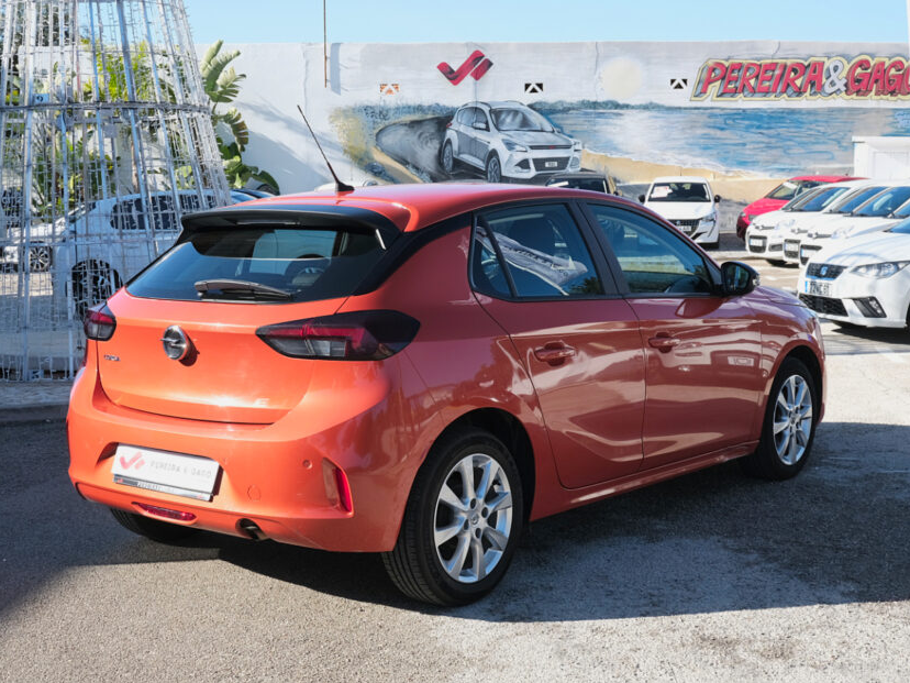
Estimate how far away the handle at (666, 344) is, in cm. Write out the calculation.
Opposite edges: (649, 338), (676, 347)
Real size ≈ 11.3 cm
Size in pixels = √((676 − 649)² + (347 − 338)²) = 28 px
Focal length ≈ 1310 px
Distance from the camera = focal length × real size / size in pixels = 1310 × 11.3 / 28 = 528.7 cm
